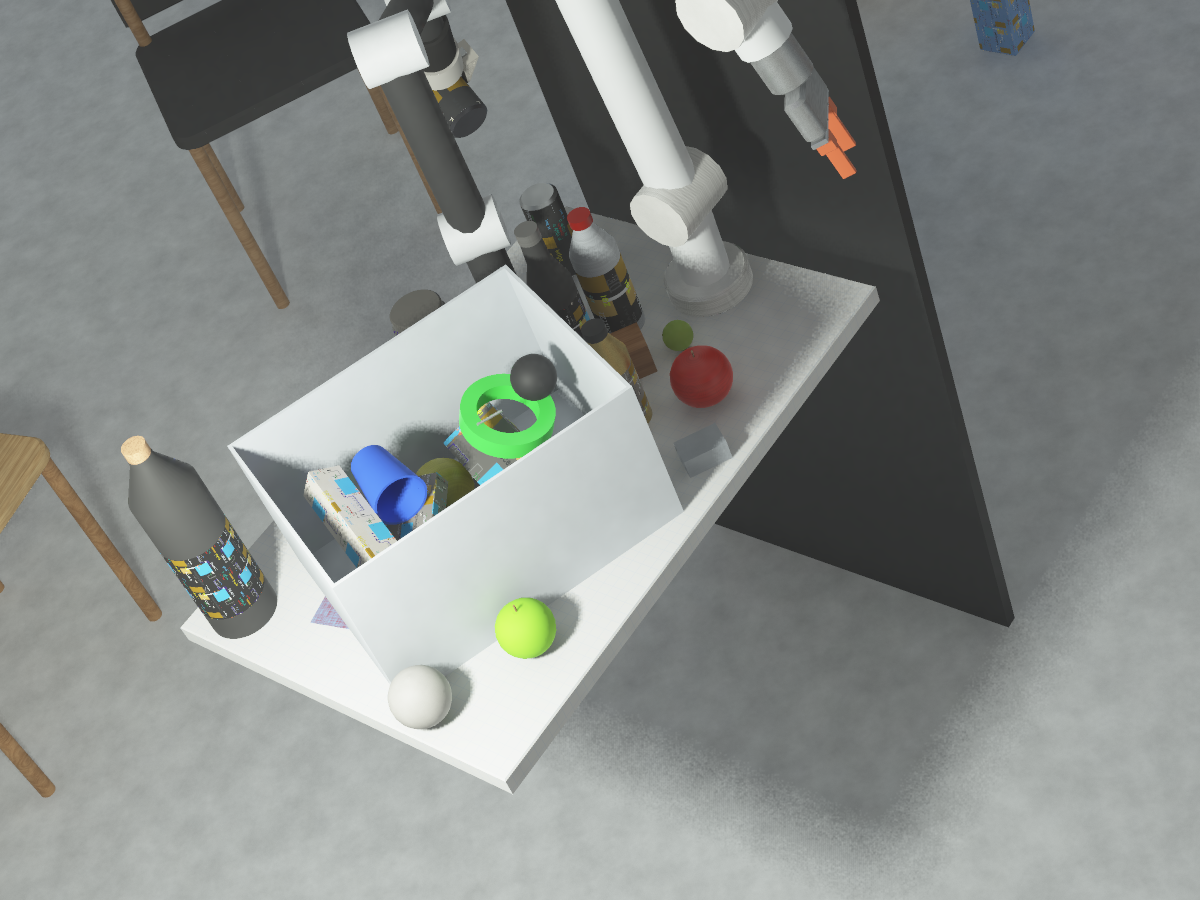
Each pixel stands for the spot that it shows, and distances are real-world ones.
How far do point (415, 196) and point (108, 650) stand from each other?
47.47 inches

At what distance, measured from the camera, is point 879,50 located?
14.142ft

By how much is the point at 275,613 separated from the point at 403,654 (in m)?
0.271

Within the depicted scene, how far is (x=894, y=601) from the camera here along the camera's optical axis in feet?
11.020

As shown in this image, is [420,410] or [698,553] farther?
[698,553]

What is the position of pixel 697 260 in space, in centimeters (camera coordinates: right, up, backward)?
(12.4, 24.1, -268.2)

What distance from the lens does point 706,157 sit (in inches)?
103.46

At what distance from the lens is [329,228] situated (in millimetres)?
4460

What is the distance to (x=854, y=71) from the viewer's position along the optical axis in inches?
98.54

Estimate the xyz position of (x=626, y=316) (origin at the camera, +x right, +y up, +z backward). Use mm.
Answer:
(34, 172, -2720)

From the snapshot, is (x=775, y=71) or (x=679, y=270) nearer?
(x=775, y=71)

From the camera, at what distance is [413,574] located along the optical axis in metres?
2.338

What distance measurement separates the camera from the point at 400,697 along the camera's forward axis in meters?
2.361

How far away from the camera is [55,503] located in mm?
4127

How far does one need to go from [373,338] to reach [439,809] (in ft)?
3.803

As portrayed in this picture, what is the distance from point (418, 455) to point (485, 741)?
1.438 ft

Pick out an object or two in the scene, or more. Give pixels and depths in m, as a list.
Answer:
- bottle (602,273): 2.662 m

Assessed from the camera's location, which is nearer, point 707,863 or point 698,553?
point 707,863
